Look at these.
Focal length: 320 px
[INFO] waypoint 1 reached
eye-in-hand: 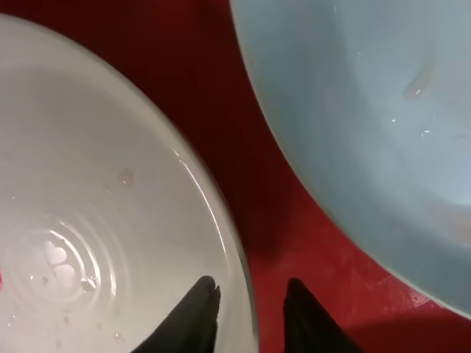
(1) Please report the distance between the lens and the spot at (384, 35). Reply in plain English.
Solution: The range from the camera to the spot at (384, 35) is 80 mm.
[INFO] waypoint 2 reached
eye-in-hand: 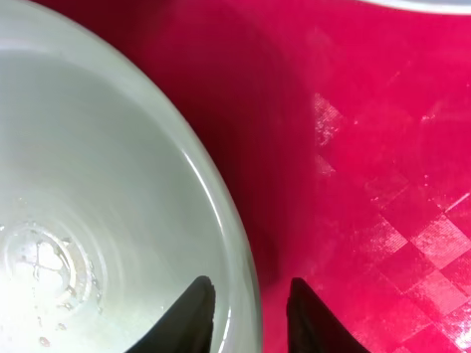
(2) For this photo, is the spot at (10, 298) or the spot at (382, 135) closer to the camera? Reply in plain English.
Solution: Measured from the camera, the closer of the spot at (10, 298) and the spot at (382, 135) is the spot at (382, 135).
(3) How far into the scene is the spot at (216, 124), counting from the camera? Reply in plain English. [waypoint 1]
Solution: The distance from the camera to the spot at (216, 124) is 108 mm.
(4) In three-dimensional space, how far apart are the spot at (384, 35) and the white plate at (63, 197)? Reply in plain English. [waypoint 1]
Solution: The segment joining the spot at (384, 35) and the white plate at (63, 197) has a length of 123 mm.
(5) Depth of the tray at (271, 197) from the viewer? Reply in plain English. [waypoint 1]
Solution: Measured from the camera, the tray at (271, 197) is 108 mm away.
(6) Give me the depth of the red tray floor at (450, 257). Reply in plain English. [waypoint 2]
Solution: Measured from the camera, the red tray floor at (450, 257) is 91 mm away.
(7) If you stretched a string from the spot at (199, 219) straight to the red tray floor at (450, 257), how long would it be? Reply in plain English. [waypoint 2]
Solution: The actual distance between the spot at (199, 219) and the red tray floor at (450, 257) is close to 76 mm.
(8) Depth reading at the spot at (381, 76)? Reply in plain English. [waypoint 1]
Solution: The spot at (381, 76) lies at roughly 83 mm from the camera.
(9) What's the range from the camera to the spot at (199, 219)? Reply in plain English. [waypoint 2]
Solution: The spot at (199, 219) lies at roughly 103 mm from the camera.
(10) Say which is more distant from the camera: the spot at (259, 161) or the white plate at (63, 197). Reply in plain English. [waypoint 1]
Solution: Between the spot at (259, 161) and the white plate at (63, 197), the greater distance from the camera belongs to the white plate at (63, 197).
